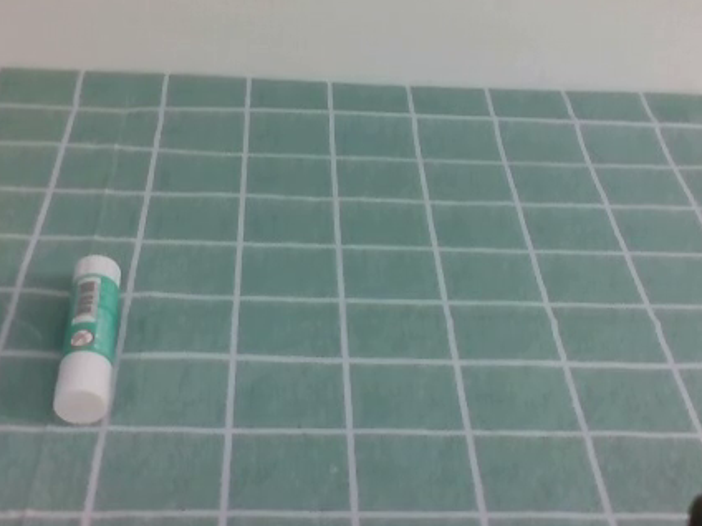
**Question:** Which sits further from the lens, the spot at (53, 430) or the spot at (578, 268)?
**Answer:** spot at (578, 268)

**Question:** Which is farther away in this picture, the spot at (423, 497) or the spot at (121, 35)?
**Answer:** spot at (121, 35)

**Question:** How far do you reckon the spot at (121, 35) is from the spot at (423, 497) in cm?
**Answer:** 35

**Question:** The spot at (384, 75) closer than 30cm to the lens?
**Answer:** nope

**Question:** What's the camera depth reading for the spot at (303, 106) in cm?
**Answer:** 59

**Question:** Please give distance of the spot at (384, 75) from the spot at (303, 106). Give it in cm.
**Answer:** 6

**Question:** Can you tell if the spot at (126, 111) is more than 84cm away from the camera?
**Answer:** nope

